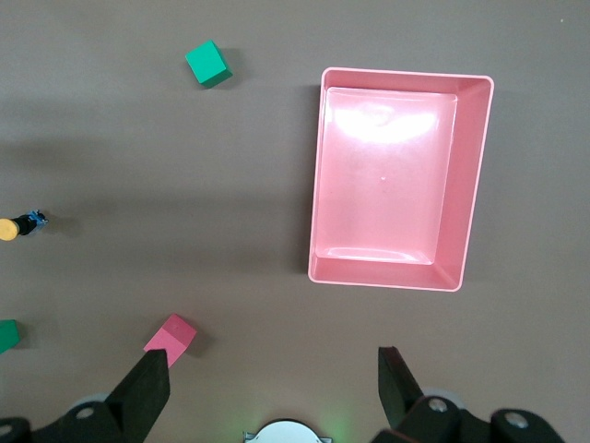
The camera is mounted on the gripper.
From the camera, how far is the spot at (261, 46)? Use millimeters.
Depth: 588 millimetres.

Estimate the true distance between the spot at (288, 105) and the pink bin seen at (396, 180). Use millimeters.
The distance is about 228 millimetres.

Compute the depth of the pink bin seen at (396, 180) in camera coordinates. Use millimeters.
The depth is 625 millimetres.

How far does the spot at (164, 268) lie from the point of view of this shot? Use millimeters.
Estimated at 683 millimetres.

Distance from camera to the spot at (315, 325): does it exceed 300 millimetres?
Yes

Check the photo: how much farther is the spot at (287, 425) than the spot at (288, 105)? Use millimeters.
By about 121 millimetres.

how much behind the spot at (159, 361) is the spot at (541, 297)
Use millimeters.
by 516 millimetres

